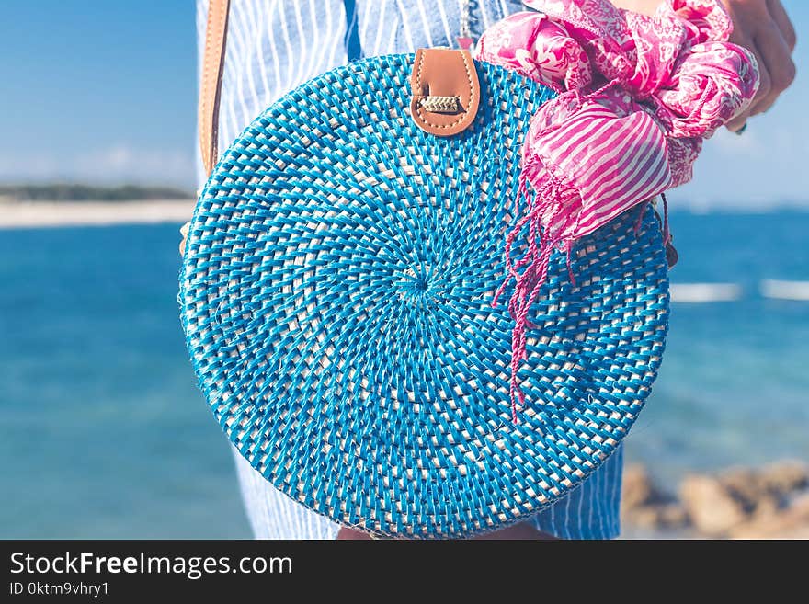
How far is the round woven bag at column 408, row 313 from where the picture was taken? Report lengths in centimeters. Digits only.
52.9
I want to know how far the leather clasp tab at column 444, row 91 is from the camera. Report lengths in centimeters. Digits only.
53.1
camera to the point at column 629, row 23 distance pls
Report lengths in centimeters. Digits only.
54.2
